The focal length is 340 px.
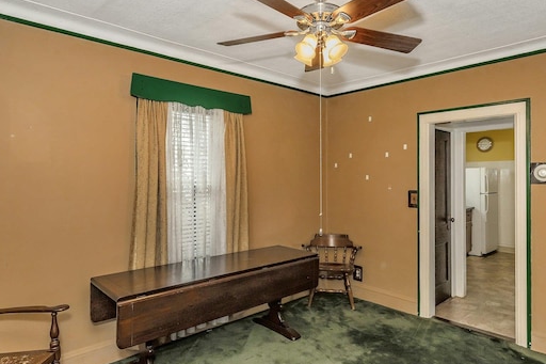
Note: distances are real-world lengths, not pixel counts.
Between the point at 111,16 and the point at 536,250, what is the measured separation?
11.9 ft

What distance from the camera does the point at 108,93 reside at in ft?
8.52

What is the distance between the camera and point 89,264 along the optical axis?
8.32 ft

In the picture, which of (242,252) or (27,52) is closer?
(27,52)

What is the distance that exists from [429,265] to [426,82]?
1822 mm

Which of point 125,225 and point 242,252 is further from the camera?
point 242,252

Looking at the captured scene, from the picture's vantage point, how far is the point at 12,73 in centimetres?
224

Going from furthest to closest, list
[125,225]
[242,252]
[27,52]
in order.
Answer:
[242,252] → [125,225] → [27,52]

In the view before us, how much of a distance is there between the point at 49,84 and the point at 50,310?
1448 millimetres

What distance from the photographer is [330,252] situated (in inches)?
160

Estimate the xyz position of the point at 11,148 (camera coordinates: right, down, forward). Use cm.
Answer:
(-166, -21, 225)

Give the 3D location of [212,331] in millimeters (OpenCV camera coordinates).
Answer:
(-533, 1334, 3120)

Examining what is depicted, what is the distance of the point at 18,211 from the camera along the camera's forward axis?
7.46 feet

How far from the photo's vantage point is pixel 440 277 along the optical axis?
3731mm

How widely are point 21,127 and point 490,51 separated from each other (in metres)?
3.58

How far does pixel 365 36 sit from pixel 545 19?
1.45m

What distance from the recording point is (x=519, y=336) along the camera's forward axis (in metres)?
2.75

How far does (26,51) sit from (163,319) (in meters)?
1.95

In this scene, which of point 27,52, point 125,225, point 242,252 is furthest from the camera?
point 242,252

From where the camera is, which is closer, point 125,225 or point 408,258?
point 125,225

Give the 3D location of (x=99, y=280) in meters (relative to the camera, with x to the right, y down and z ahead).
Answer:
(-1.19, 0.68, 2.44)

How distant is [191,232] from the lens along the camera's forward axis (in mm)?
3031

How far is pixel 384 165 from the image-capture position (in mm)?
3665
